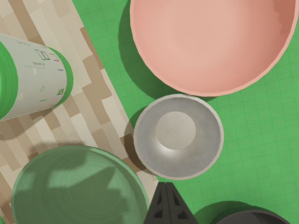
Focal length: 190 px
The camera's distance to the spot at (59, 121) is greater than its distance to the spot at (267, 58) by 0.049 meters.
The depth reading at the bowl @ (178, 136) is 0.204 meters.
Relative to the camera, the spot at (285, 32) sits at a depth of 0.155 meters.
